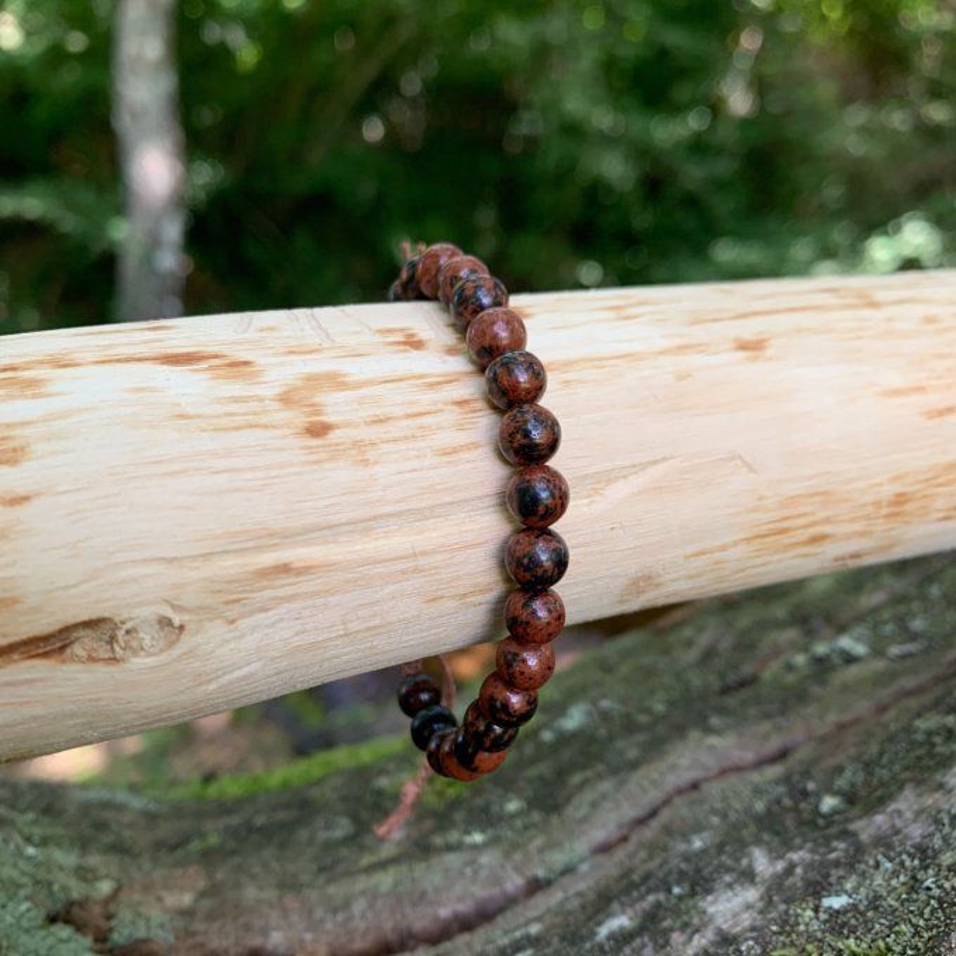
The estimate for the length of the bracelet at (525, 504) is 6.6 centimeters.
